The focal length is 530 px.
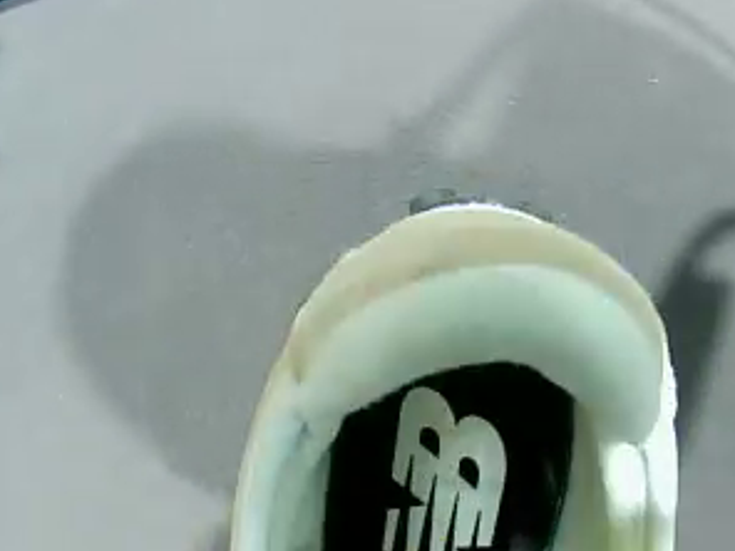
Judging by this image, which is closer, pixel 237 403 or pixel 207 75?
pixel 237 403

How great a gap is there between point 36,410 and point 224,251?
9.8 centimetres

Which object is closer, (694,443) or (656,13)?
(694,443)

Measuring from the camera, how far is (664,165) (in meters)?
0.172

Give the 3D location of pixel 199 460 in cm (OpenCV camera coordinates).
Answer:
(-5.8, 5.9, 16.3)

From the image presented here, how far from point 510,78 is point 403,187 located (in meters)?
0.059

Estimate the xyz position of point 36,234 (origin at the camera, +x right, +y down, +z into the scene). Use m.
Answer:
(-0.134, -0.023, 0.182)

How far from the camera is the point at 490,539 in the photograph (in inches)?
4.39

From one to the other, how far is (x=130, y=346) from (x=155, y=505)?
5.5 centimetres

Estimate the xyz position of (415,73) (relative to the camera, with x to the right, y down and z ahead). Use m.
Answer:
(0.015, -0.074, 0.182)

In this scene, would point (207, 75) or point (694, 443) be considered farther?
point (207, 75)

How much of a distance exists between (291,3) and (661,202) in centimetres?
16.1

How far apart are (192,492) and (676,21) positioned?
26.8 centimetres

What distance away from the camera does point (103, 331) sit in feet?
0.568

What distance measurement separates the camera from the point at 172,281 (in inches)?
6.85

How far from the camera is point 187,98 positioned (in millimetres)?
187

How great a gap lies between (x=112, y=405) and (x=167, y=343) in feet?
0.102

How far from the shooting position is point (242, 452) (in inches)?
6.41

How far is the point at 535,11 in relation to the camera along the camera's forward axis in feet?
0.610

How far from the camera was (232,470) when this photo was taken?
0.162 meters

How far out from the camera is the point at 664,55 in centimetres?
18.1
